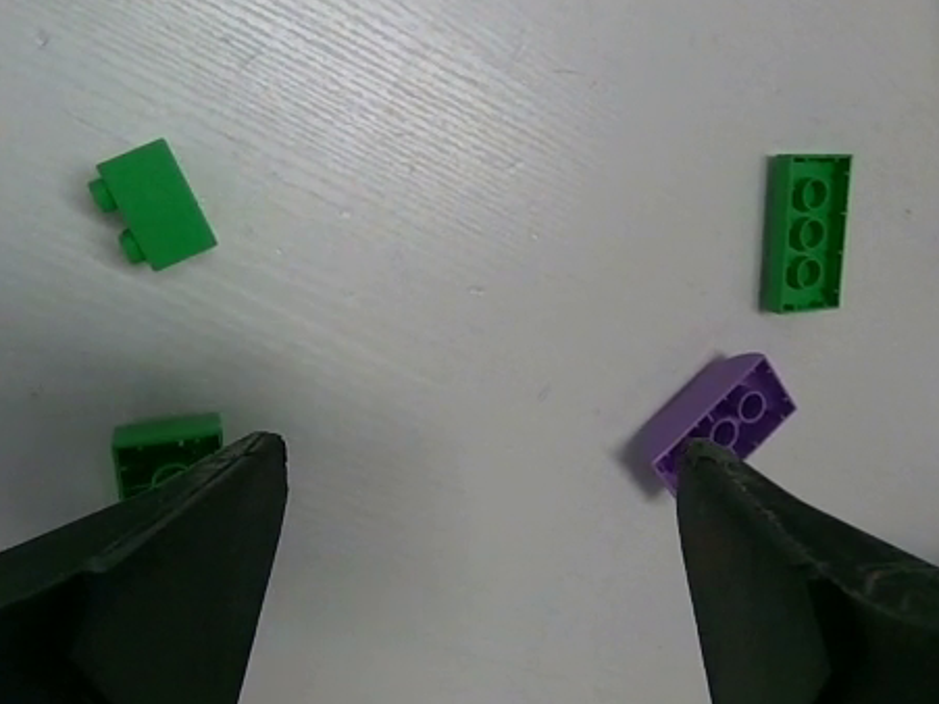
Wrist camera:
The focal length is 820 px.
(1) If the robot was trying to centre the purple brick at [733, 405], did its aim overshoot to the right?
Solution: no
(2) Where should a robot be, left or right of the purple brick at [733, 405], to push it away from the side edge of the picture it's nearest?
Solution: right
